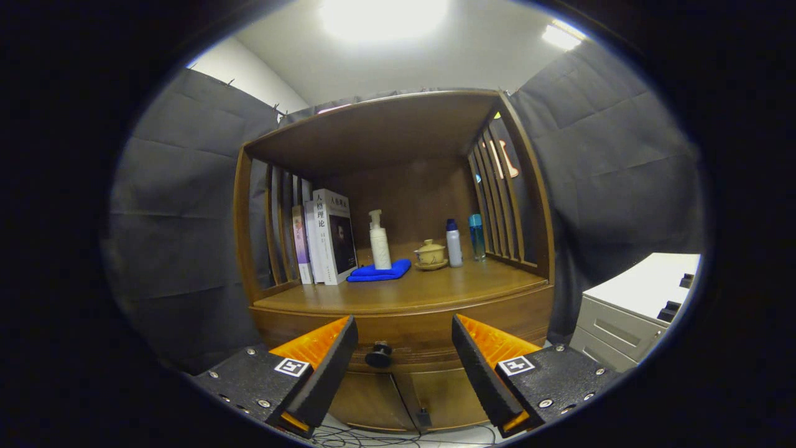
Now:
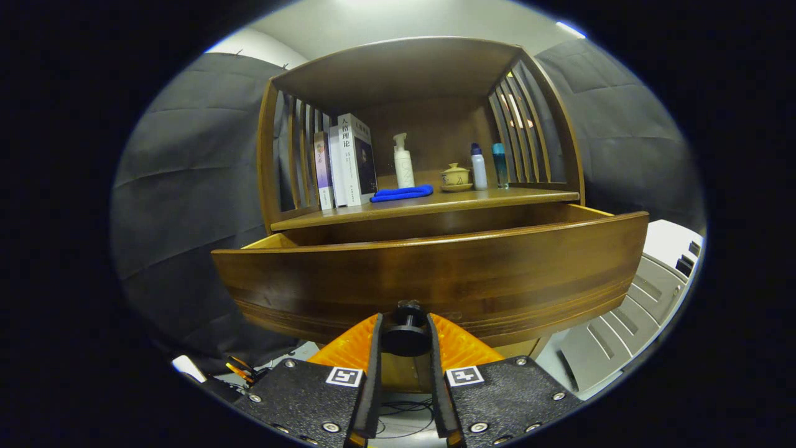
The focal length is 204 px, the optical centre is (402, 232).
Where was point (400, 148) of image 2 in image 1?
[376, 225]
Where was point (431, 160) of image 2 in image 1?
[409, 232]
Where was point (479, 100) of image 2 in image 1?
[458, 160]
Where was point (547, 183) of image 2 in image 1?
[520, 262]
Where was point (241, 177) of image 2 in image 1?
[229, 230]
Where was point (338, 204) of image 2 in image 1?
[317, 281]
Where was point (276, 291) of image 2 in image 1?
hidden
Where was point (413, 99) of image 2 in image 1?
[391, 166]
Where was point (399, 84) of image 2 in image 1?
[375, 154]
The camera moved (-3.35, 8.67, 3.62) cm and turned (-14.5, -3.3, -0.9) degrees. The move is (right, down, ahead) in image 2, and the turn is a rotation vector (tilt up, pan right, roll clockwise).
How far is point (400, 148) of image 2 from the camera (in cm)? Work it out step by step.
Same point in image 1: (376, 225)
Lens distortion: too large to triangulate
Estimated depth ≈ 48.5 cm
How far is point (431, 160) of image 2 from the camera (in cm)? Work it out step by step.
Same point in image 1: (409, 232)
Lens distortion: too large to triangulate
Estimated depth ≈ 57.2 cm
